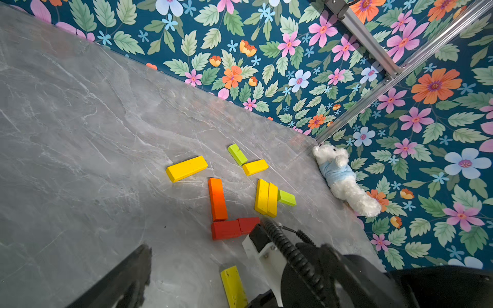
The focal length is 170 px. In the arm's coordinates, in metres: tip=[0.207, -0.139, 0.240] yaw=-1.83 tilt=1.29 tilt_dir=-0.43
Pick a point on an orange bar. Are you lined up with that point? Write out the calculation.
Orange bar: pixel (217, 199)
Going straight down, the gripper lands at: (149, 302)
Gap right in the image ~ 0.078 m
Gap up in the image ~ 0.166 m
Image right, in the arm's axes = (cos(yaw), sin(yaw)) = (cos(-1.83), sin(-1.83)) = (-0.256, -0.967)
Image up, in the arm's axes = (-sin(yaw), cos(yaw)) = (0.967, -0.256)
Move = gap right * image right + gap up * image up = 0.078 * (-0.256, -0.967) + 0.166 * (0.967, -0.256) = (0.141, -0.118) m
Target = tip + move = (0.207, -0.139) + (0.141, -0.118) = (0.348, -0.257) m
Distance to move = sqrt(0.141**2 + (-0.118)**2) = 0.184 m
Lined up (within 0.02 m)? 0.184 >= 0.02, so no
